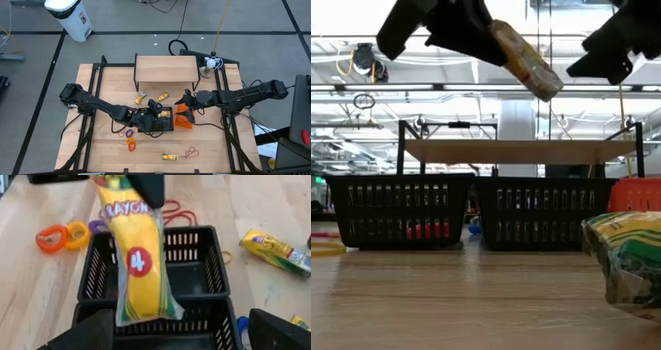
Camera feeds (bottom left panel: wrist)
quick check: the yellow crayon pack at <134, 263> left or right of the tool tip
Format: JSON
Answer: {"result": "left"}
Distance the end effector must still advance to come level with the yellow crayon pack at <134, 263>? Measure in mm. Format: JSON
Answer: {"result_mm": 43}
